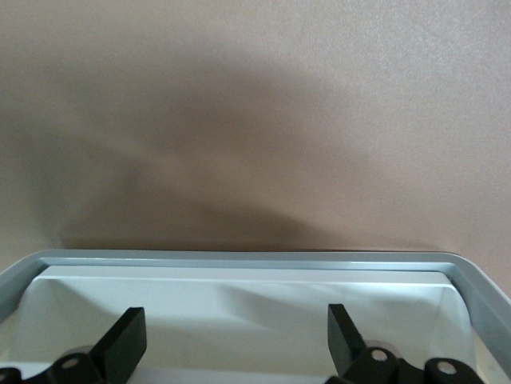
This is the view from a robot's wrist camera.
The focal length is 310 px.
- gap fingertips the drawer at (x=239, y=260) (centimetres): 3.3
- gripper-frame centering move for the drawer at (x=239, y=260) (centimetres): 0.1 to the left, 2.1 up
